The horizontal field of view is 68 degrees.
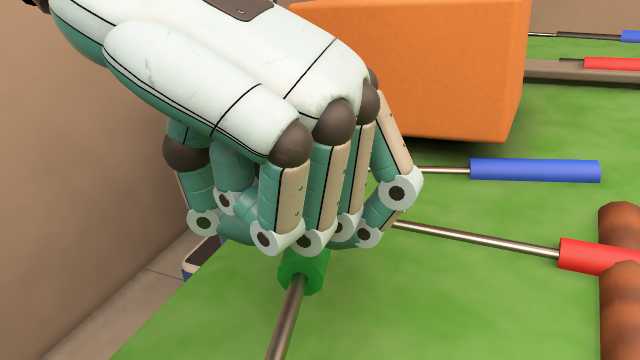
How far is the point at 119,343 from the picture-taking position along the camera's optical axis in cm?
130.2

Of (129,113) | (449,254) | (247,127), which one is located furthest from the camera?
(129,113)

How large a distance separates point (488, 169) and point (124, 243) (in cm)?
131.4

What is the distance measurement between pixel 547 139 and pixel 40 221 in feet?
3.946

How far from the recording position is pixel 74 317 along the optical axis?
135.5 centimetres

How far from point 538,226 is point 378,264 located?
0.133 meters

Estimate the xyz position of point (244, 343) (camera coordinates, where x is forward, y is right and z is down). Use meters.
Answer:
(0.294, -0.047, 0.101)

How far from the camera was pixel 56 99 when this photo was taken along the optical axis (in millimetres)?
1205

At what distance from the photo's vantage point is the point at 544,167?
1.407 feet

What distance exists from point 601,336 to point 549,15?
2.616 metres

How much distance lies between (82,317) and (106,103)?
24.55 inches

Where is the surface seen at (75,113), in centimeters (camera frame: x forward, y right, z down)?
(126.0, -64.9, -17.7)

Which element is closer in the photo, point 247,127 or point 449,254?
point 247,127

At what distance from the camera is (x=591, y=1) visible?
2.374 meters

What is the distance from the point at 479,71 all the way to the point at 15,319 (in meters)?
1.272

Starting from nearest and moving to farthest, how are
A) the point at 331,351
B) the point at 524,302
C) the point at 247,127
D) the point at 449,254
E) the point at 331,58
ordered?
the point at 247,127
the point at 331,58
the point at 331,351
the point at 524,302
the point at 449,254

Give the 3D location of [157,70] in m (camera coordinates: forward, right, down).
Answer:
(0.161, -0.055, -0.037)

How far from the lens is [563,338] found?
0.278 m

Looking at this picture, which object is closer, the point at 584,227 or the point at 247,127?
the point at 247,127

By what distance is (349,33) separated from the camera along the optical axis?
0.460 metres

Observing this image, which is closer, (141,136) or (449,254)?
(449,254)

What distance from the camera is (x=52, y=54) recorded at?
46.37 inches

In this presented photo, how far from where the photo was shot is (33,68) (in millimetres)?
1140
